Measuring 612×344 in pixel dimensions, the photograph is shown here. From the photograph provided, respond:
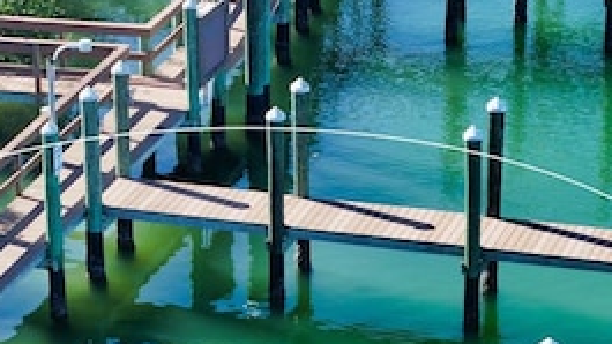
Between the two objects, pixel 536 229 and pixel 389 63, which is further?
pixel 389 63

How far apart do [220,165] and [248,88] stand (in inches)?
48.7

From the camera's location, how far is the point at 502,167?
3282 centimetres

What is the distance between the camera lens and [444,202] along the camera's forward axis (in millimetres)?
34966

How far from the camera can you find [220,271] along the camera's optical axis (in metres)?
33.6

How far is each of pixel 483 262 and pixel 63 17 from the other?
1356 centimetres

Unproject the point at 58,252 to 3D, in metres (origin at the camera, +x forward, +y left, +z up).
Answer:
(31.15, 3.04, -1.00)

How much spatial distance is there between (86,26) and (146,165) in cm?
214

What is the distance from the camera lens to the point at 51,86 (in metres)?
32.1

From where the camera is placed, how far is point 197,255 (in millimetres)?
34050

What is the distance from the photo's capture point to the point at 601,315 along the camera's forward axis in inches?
1252

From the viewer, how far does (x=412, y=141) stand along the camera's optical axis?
37121 mm

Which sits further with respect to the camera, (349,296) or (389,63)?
(389,63)

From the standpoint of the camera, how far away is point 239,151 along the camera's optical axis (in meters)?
37.0

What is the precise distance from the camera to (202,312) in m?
32.5

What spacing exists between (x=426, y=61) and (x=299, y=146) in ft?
27.9

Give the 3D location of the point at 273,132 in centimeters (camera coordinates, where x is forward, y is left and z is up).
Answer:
(3077, 39, 48)

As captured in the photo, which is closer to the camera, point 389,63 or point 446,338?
point 446,338

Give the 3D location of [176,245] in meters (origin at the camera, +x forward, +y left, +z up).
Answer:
(34.24, 1.75, -1.00)

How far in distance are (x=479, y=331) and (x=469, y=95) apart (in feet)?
27.5

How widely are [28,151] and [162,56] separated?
23.0 ft
